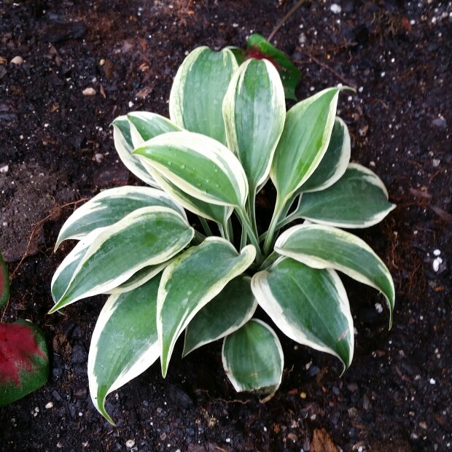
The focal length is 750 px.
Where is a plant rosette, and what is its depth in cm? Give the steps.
Position in the image: (213, 259)
Opposite edges: (91, 396), (339, 87)
Apparent span = √((339 - 91)² + (396 - 87)²) = 396 px
True span ≈ 32.3 cm
Depth = focal length · true span / apparent span = 750 · 32.3 / 396 = 61.2 cm
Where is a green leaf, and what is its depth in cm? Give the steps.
Position in the image: (123, 342)
Opposite edges: (97, 409), (155, 278)
Apparent span = √((155 - 97)² + (409 - 278)²) = 143 px
True span ≈ 11.4 cm
Depth = focal length · true span / apparent span = 750 · 11.4 / 143 = 59.8 cm
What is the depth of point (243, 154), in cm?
62.5
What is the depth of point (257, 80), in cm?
61.0
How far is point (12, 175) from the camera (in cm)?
74.5
